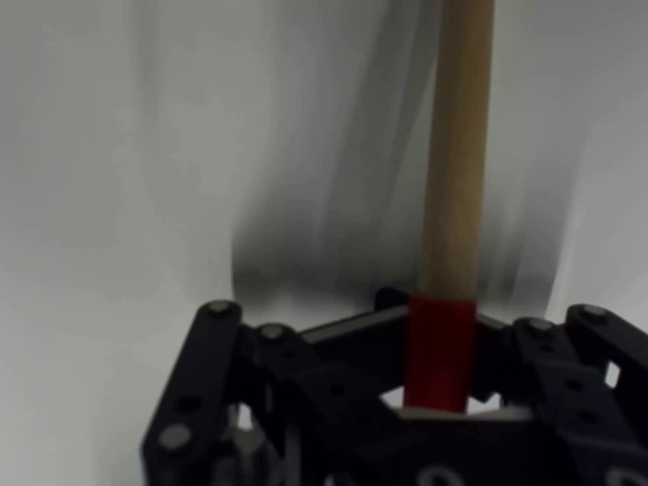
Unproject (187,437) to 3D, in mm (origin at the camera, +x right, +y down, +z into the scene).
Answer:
(-24, 34, 87)

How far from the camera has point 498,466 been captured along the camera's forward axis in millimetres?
86

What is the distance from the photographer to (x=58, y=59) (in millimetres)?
130

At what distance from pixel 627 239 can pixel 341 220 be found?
0.286 feet

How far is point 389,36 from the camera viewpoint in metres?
0.130

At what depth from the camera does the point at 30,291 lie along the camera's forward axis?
0.518ft

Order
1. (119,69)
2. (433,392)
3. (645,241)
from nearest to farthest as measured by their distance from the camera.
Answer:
1. (433,392)
2. (119,69)
3. (645,241)

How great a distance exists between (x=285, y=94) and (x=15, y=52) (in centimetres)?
7.3

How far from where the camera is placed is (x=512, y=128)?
141 millimetres

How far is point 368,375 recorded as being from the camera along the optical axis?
0.127m

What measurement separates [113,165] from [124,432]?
4.02 inches

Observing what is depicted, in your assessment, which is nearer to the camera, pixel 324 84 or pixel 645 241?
pixel 324 84

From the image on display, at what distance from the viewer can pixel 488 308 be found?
0.164 metres

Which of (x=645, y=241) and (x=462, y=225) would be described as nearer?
(x=462, y=225)

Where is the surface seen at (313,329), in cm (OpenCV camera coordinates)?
(-0.3, 2.2, 12.4)

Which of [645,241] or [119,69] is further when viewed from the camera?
[645,241]

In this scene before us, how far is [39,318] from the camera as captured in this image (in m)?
0.162

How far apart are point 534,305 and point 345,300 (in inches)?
2.42

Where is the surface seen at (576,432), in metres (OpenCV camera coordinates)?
(0.042, 0.031, 0.084)

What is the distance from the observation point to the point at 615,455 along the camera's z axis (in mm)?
78

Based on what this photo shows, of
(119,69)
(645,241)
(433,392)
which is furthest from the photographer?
(645,241)

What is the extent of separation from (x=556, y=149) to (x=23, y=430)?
0.676 feet
